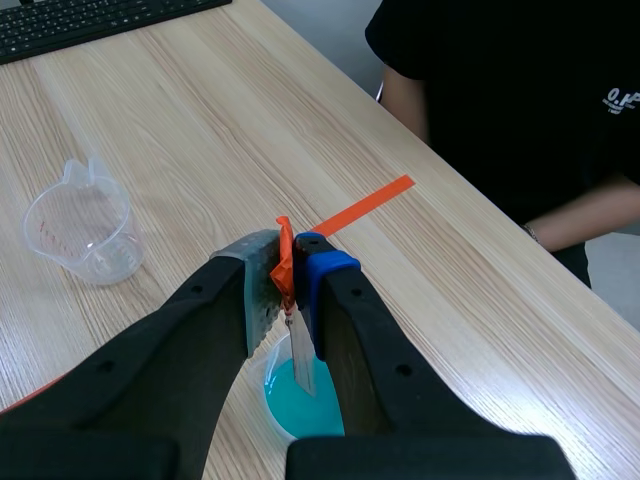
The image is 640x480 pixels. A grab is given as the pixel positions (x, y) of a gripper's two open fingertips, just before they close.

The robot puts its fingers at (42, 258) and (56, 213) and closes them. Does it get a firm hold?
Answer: No

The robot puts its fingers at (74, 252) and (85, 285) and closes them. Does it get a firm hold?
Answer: Yes

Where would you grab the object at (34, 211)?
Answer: [[96, 213], [134, 190]]

